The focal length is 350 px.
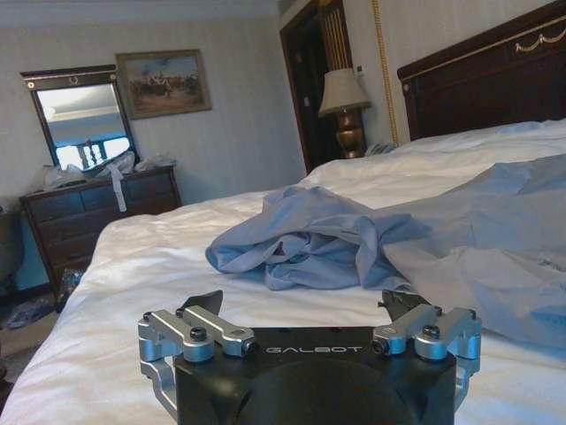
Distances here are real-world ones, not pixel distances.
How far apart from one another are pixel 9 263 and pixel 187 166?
5.663ft

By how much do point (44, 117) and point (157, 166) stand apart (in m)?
1.076

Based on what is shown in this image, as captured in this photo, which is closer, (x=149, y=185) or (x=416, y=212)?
(x=416, y=212)

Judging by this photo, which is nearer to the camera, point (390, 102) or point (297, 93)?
point (390, 102)

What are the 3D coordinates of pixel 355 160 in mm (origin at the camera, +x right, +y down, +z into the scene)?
(353, -280, 1737)

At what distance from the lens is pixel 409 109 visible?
96.89 inches

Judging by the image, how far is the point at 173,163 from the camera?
311.4 centimetres

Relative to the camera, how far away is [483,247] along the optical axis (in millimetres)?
436

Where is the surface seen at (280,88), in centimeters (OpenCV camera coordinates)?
(-5.0, -147.5, 401.2)

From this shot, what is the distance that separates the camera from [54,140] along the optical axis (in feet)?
10.076

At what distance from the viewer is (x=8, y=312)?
2672 millimetres

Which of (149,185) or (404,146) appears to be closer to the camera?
(404,146)

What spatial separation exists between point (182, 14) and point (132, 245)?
3.370m

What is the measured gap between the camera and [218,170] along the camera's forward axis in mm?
3775

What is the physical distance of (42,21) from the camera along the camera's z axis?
3006 millimetres

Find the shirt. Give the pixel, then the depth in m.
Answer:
(354, 239), 0.421 m

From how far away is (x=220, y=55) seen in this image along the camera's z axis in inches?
145.13

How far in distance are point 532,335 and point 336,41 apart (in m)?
3.250
